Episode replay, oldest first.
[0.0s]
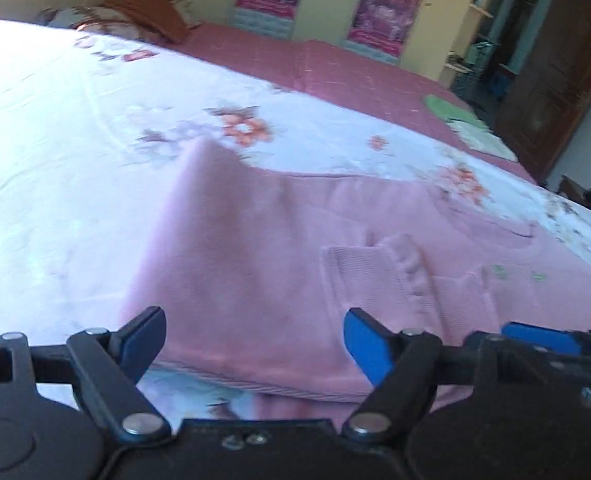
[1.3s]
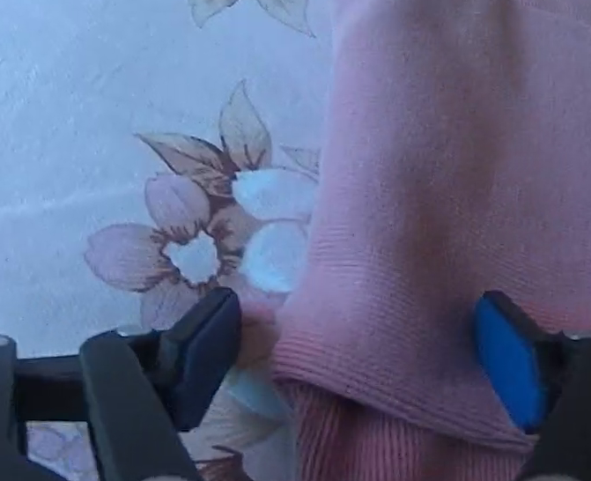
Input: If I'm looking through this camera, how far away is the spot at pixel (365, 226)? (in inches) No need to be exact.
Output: 6
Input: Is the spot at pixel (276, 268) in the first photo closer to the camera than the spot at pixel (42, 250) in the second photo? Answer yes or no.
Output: No.
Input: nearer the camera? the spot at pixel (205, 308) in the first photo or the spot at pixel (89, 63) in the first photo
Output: spot at pixel (205, 308) in the first photo
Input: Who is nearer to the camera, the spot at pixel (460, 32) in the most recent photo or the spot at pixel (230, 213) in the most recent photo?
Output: spot at pixel (230, 213) in the most recent photo
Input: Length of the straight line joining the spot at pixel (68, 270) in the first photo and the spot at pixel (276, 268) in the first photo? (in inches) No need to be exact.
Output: 5
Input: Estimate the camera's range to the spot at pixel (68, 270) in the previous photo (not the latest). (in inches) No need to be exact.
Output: 8
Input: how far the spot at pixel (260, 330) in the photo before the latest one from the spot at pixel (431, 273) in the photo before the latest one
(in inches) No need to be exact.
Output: 6
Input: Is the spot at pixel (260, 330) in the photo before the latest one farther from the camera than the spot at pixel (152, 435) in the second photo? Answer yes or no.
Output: Yes.
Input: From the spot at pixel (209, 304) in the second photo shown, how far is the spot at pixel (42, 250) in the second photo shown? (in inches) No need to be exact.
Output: 2
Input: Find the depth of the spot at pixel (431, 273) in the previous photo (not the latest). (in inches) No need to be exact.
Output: 12
